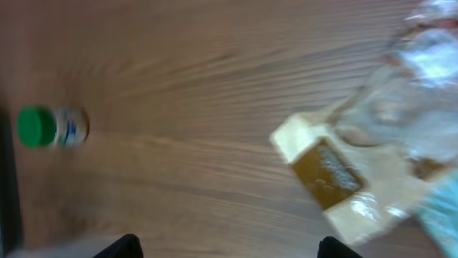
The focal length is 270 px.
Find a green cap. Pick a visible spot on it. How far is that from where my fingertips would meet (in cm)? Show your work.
Where the fingertips would meet: at (231, 249), depth: about 9.5 cm
Green cap: at (36, 122), depth: about 41.8 cm
Ahead = object depth - fingertip depth = 41.8 - 9.5 = 32.3 cm
Right of the fingertips: about -30.4 cm
Down from the fingertips: about -7.7 cm
Total distance = sqrt(ahead^2 + right^2 + down^2) = sqrt(32.3^2 + (-30.4)^2 + (-7.7)^2) = 45.0 cm
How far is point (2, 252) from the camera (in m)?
0.583
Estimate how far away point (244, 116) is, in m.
0.365
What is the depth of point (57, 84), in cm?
52.0
